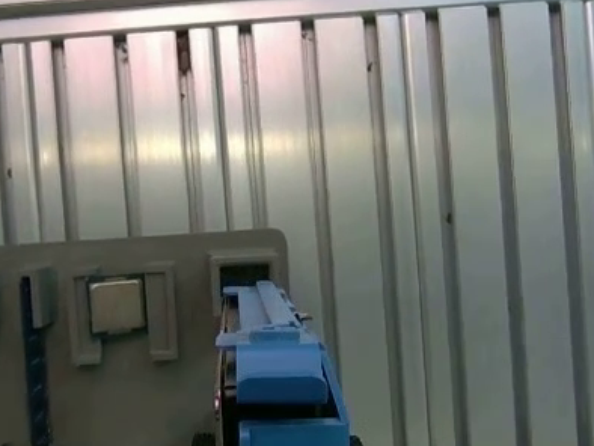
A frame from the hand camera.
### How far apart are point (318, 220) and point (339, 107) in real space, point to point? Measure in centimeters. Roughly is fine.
approximately 7 cm

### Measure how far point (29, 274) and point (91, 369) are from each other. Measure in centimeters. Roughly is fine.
approximately 7 cm

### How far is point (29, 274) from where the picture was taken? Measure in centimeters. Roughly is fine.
approximately 34 cm

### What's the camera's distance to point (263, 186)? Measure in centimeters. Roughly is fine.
approximately 38 cm

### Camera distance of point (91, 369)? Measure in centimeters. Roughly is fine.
approximately 36 cm

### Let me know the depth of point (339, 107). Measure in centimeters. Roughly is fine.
approximately 39 cm

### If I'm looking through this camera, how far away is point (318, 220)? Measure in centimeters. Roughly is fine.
approximately 39 cm

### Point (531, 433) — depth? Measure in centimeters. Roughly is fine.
approximately 40 cm

